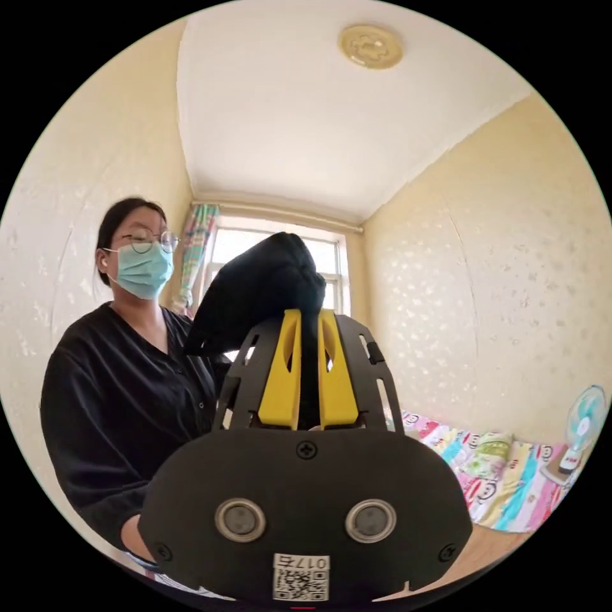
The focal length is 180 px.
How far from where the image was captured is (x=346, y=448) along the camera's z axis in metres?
0.044

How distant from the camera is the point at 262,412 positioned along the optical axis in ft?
0.199

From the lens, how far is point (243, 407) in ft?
0.202

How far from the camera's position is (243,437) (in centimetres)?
4.6

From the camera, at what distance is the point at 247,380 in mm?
72

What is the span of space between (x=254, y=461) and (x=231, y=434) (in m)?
0.012

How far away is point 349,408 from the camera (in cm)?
6.2

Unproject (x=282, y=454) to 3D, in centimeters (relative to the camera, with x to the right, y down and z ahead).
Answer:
(-0.7, 4.2, 4.3)

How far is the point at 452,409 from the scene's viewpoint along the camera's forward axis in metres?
1.157

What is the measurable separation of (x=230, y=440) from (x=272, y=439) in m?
0.014

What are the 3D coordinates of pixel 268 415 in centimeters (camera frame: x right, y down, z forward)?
(-1.4, 3.9, 5.9)

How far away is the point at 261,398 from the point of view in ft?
0.215

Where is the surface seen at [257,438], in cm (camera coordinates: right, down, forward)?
(-1.5, 3.9, 4.6)

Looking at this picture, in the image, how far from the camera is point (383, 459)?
0.040 metres
